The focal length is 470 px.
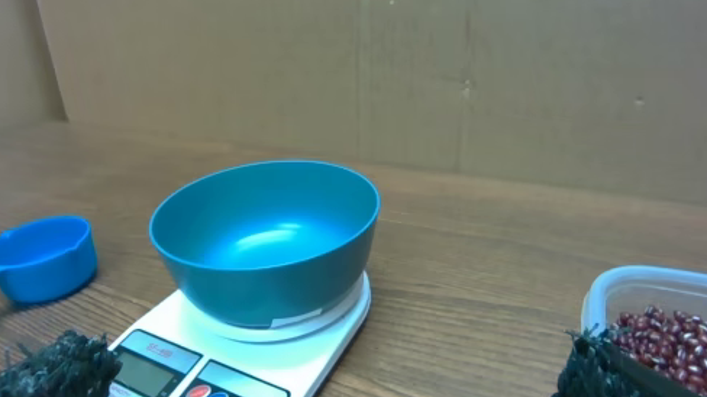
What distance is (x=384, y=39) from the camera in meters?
0.611

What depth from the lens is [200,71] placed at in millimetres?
755

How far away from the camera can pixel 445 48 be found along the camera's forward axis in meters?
0.584

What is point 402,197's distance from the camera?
1.908 ft

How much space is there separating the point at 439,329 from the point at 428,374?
0.155 feet

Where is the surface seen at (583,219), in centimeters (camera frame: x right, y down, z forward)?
(24.9, 2.3, 51.8)

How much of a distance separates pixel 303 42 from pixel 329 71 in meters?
0.055

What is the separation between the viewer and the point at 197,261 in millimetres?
379

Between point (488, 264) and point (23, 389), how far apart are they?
41.9 centimetres

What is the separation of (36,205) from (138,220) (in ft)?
0.548

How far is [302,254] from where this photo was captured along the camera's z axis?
15.73 inches

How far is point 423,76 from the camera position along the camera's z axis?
0.609m

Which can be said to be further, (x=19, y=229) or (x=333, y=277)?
(x=19, y=229)

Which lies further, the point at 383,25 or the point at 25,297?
the point at 383,25

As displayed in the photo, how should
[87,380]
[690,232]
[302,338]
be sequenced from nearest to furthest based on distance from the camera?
1. [87,380]
2. [302,338]
3. [690,232]

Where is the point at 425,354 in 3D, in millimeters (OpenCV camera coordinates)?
(52, 114, 347)

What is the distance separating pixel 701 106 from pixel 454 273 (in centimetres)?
32.8

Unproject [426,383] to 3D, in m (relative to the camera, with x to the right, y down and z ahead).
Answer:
(0.050, 0.126, 0.324)

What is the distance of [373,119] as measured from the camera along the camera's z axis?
66.5 cm

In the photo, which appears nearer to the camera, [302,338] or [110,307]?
[302,338]

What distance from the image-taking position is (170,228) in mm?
354

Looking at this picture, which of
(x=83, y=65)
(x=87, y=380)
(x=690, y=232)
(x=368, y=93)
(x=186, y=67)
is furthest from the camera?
(x=83, y=65)

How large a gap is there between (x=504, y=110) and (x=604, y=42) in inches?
5.04
